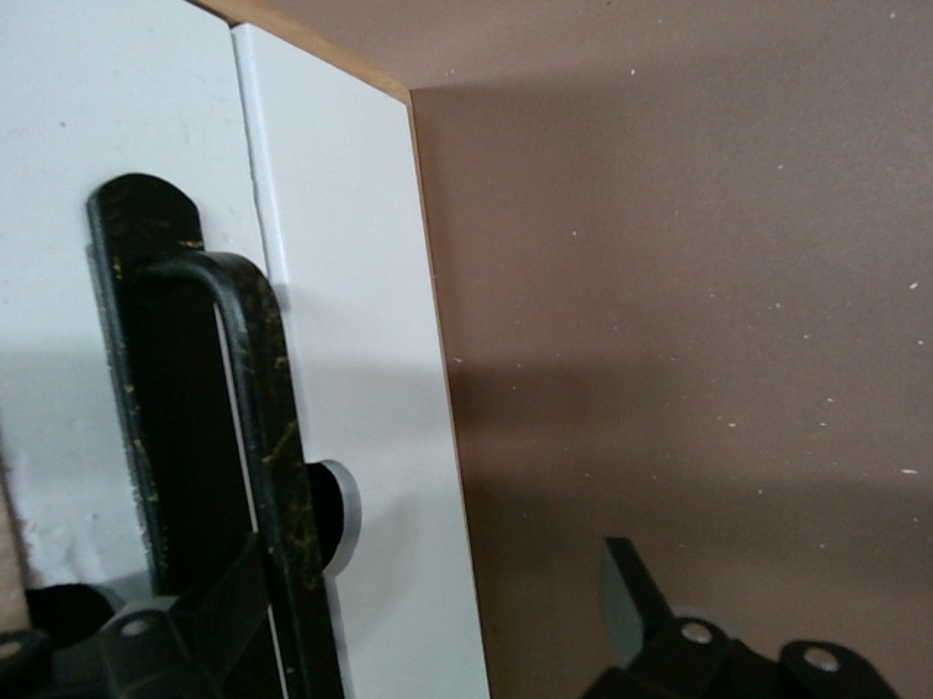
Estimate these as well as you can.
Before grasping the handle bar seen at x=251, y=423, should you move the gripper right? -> no
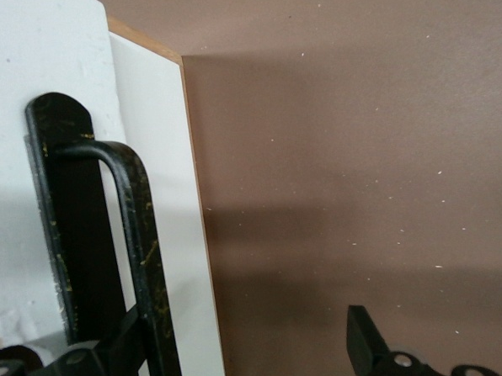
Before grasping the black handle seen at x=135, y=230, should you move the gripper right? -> no
